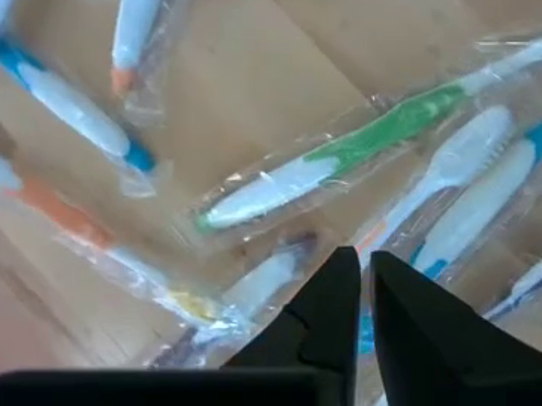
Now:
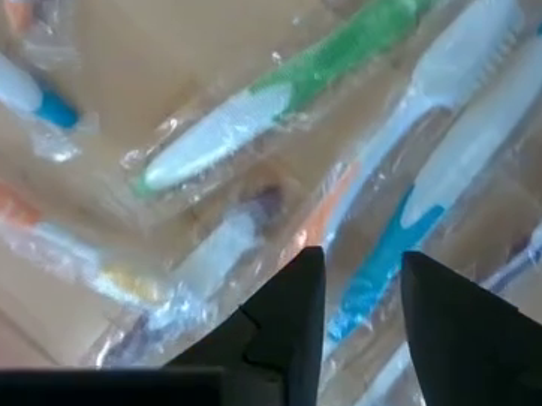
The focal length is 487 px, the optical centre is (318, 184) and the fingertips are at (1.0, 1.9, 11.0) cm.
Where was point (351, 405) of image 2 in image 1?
out of view
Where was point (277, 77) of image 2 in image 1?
[327, 150]
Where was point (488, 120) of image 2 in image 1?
[484, 199]
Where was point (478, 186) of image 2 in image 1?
[474, 247]
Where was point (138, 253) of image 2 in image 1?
[195, 278]
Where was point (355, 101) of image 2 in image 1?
[386, 175]
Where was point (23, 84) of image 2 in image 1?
[116, 135]
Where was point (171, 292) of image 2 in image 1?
[223, 312]
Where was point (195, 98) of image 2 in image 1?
[257, 161]
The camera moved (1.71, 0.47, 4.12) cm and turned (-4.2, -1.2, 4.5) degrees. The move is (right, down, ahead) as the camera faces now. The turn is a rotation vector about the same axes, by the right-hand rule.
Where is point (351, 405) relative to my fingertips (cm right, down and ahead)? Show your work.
In image 1: out of view, so can't triangulate
Depth by eye ≈ 16.9 cm
Right of the camera = (x − centre x) × depth / focal length = (351 − 318) × 16.9 / 487 = 1.1 cm
Down from the camera = (y − centre y) × depth / focal length = (405 − 184) × 16.9 / 487 = 7.7 cm
From the fingertips = (right, down, depth) − fingertips = (1.1, 7.7, 16.9) − (1.0, 1.9, 11.0) = (0.1, 5.8, 5.9) cm
Between the fingers? no
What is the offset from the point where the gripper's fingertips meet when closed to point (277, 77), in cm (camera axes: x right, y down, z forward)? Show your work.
In image 1: (327, 150)
Lens distortion: small
Without the rotation = (327, 150) rotated by (4.2, 1.2, -4.5) degrees = (333, 113)
Shift in x = 333 − 277 = 56 px
Pixels from centre = 333 − 318 = 15 px
Depth = (focal length × move right − pixels from centre × move ahead) / shift = (487 × 1.71 − 15 × 4.12) / 56 = (832.77 − 61.8) / 56 = 770.97 / 56 = 13.8 cm
Right of the camera = (x − centre x) × depth / focal length = (277 − 318) × 13.8 / 487 = -1.2 cm
Down from the camera = (y − centre y) × depth / focal length = (77 − 184) × 13.8 / 487 = -3.0 cm
From the fingertips = (right, down, depth) − fingertips = (-1.2, -3.0, 13.8) − (1.0, 1.9, 11.0) = (-2.2, -4.9, 2.8) cm
Between the fingers? no
